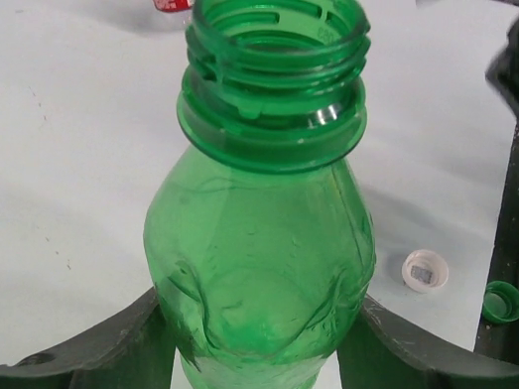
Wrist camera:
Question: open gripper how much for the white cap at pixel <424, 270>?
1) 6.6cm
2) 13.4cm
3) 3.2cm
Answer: 3

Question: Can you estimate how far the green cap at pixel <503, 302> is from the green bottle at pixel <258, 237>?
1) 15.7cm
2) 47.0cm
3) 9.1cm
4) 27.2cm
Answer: 4

